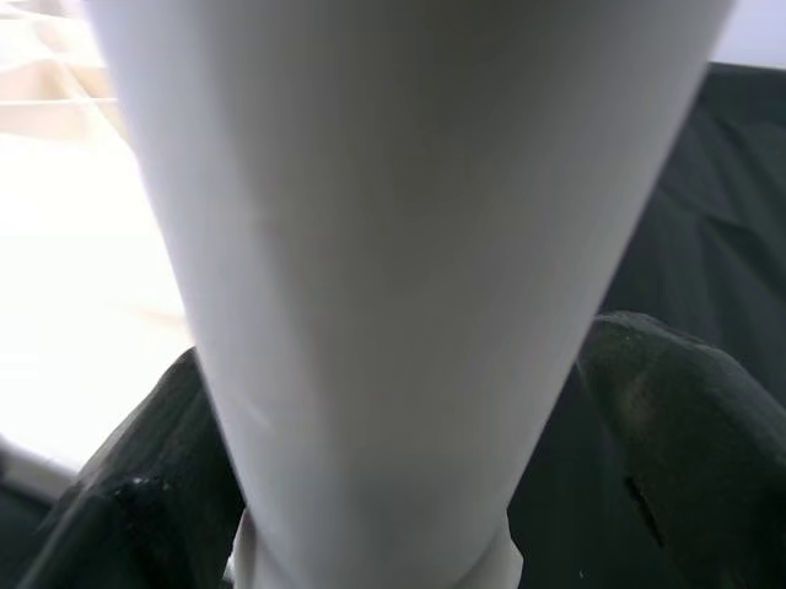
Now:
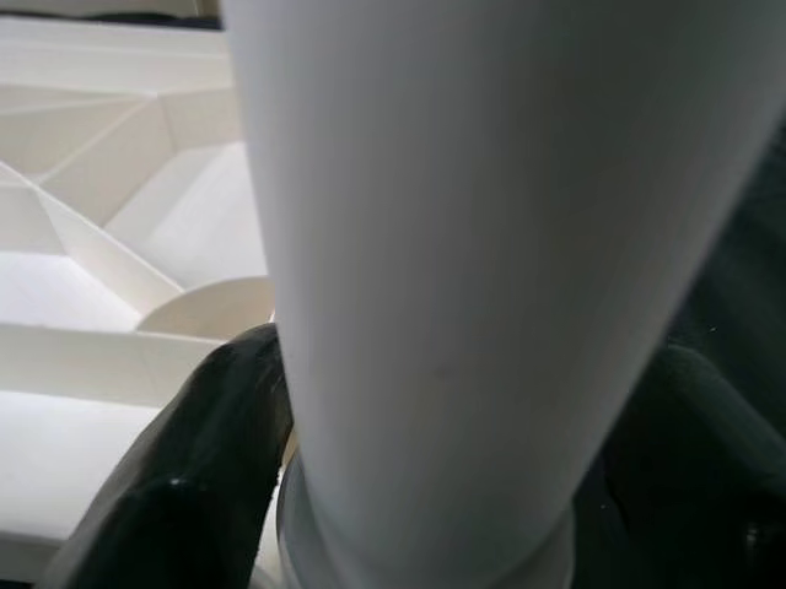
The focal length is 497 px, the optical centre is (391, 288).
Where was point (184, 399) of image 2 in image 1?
on the gripper
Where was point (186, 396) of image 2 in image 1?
on the gripper
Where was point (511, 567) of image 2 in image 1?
on the gripper
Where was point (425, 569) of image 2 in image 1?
out of view
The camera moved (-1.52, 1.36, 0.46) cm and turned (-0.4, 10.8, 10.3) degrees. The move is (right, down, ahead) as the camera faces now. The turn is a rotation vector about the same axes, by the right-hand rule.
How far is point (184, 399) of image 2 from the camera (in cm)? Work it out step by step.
Same point in image 1: it moves with the camera, so can't triangulate
Estimated depth ~ 6.5 cm
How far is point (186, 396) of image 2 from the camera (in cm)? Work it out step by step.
Same point in image 1: it moves with the camera, so can't triangulate
Estimated depth ~ 6.5 cm
